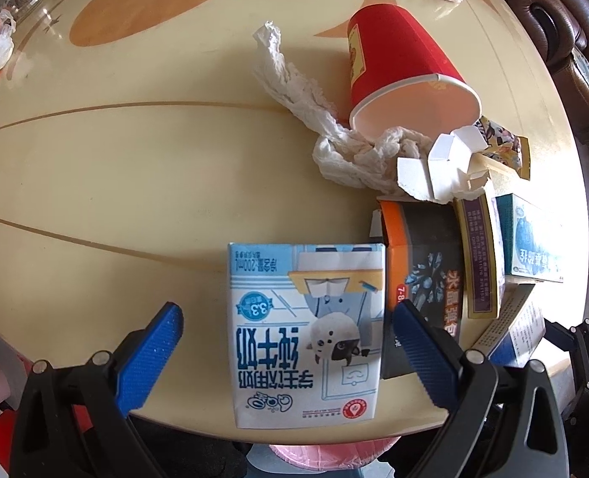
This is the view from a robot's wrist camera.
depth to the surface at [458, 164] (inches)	4.8
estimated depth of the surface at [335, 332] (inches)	3.8
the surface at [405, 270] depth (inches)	4.5
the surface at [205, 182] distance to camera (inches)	5.5
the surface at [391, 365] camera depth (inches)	4.5
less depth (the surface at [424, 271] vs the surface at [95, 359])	surface at [95, 359]
